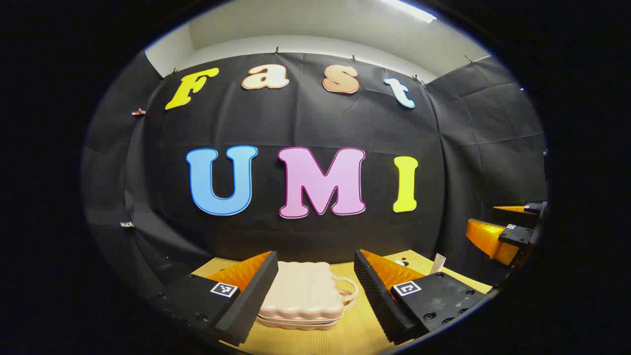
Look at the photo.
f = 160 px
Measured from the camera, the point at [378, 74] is 81.9 cm away.
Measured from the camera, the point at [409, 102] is 83.1 cm away.
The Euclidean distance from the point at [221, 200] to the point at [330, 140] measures 55.3 cm.
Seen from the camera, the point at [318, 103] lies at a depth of 68.8 cm.
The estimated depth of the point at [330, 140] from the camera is 67.8 cm.
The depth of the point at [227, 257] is 66.0 cm.
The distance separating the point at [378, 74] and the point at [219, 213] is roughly 133.4 cm.
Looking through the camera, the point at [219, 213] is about 58.3 cm away.
